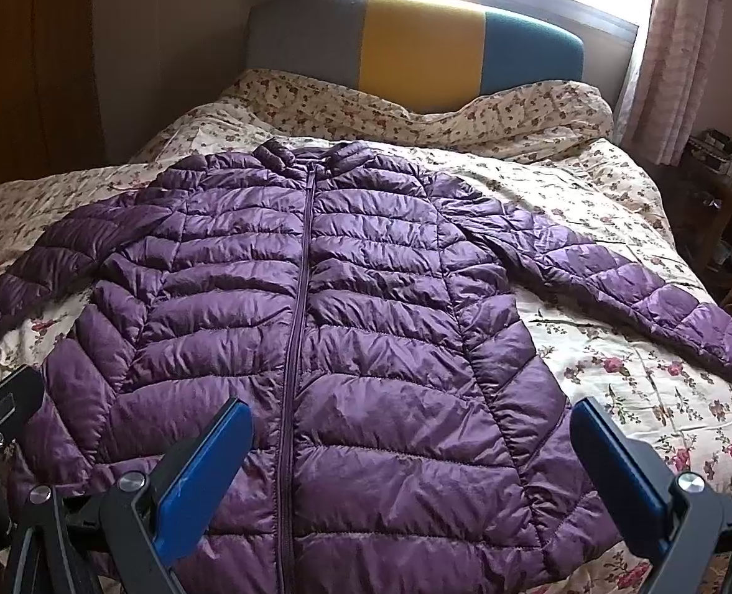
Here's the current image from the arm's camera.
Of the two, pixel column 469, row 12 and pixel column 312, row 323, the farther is pixel column 469, row 12.
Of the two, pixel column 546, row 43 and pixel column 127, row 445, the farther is pixel column 546, row 43.
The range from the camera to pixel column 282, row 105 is 1.07m.
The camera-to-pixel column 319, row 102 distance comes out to 1.06m.
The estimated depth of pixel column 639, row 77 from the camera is 0.98m.
